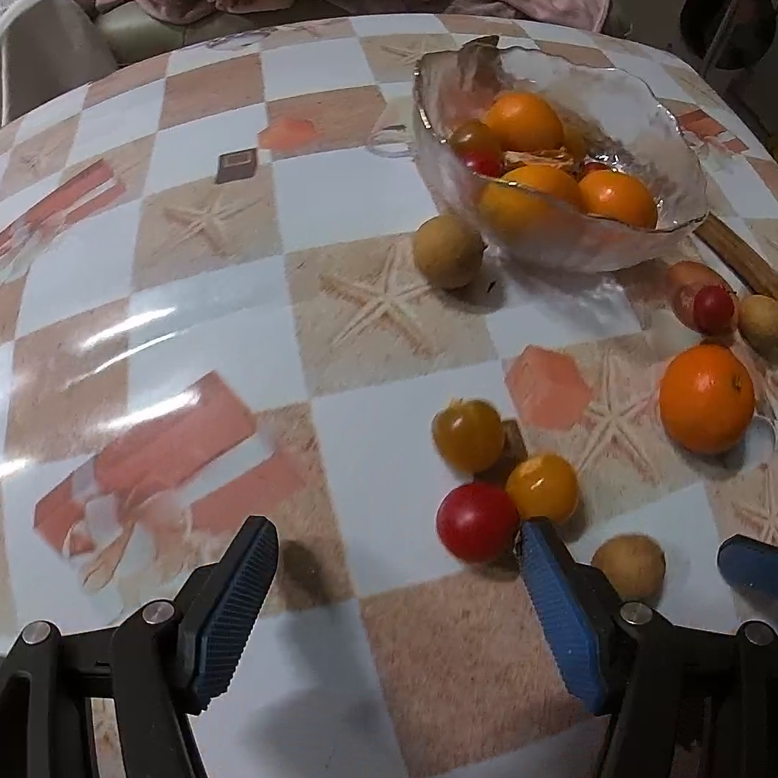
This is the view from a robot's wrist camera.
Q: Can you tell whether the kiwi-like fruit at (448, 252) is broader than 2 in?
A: no
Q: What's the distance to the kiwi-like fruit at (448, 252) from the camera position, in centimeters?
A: roughly 14.2 cm
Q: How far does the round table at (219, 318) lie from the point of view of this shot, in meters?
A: roughly 0.151 m
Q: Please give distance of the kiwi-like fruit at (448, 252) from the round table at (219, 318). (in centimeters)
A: roughly 8.4 cm
